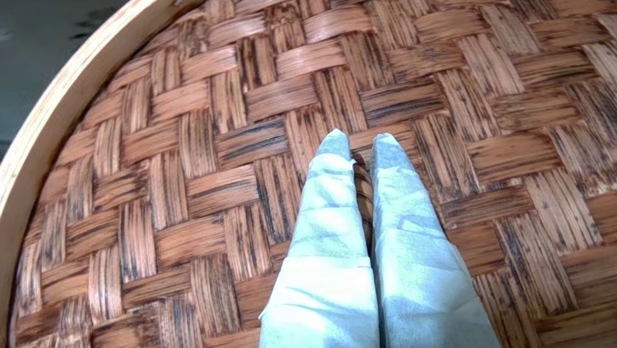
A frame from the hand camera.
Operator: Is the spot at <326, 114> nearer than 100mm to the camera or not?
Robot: no
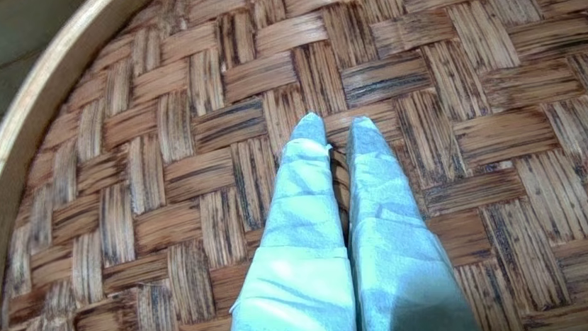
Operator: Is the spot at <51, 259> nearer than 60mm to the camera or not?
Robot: no
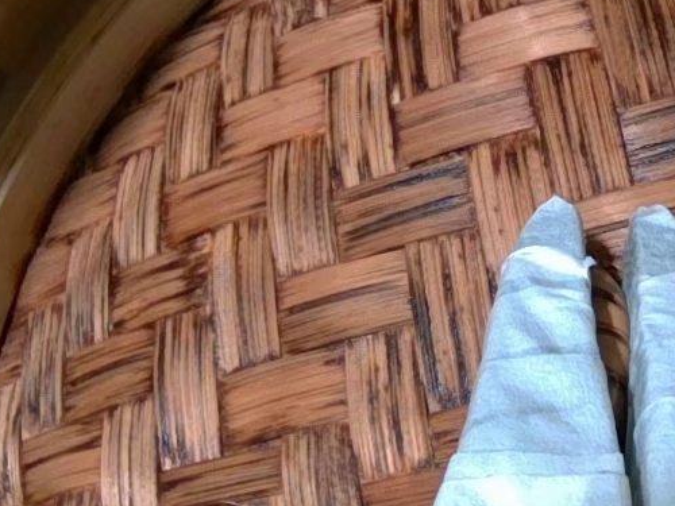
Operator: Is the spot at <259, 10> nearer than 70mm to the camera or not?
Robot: no
